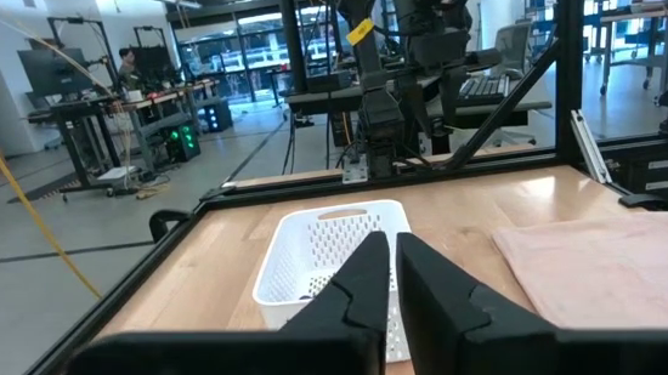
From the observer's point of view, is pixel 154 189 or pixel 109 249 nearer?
pixel 109 249

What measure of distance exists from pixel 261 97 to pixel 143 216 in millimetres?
2309

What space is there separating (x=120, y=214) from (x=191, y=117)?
1684 mm

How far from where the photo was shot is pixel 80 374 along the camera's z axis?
0.123 feet

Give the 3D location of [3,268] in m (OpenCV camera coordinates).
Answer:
(-2.186, 0.539, 2.720)

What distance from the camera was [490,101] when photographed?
1029 mm

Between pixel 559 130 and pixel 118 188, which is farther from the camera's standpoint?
pixel 118 188

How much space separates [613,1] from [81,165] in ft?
17.714

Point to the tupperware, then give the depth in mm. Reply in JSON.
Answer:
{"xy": [332, 254], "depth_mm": 512}

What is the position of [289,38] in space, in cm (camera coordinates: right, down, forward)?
(-13.9, -47.4, 125.1)

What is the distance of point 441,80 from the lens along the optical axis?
1.655 ft

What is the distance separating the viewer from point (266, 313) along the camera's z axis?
1.095 feet

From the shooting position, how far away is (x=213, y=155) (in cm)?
451.5

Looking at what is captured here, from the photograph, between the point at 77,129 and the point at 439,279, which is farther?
the point at 77,129

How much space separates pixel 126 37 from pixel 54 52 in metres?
1.394

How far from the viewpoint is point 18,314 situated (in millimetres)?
2135

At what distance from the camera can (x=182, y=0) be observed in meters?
4.758

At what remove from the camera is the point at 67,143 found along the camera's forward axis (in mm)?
3694
